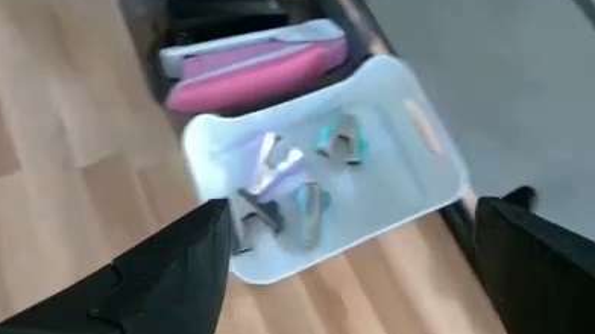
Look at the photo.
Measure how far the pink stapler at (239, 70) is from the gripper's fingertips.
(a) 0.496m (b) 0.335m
b

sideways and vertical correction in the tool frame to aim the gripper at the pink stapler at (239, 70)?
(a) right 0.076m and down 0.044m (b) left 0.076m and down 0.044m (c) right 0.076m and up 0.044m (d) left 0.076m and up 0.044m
b

